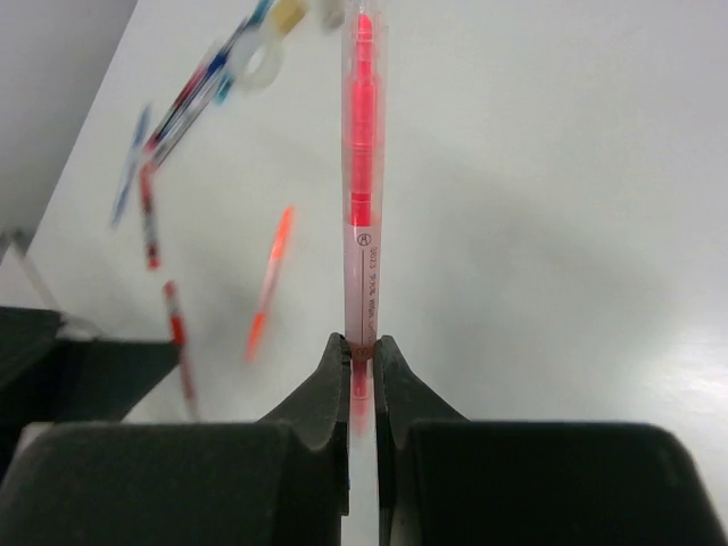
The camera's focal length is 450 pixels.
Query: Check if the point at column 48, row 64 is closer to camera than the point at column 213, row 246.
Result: No
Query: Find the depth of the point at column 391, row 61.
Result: 347 millimeters
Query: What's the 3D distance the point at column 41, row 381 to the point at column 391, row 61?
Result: 317 millimeters
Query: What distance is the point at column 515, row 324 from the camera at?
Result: 281 millimeters
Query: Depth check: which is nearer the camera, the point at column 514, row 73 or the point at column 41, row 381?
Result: The point at column 41, row 381
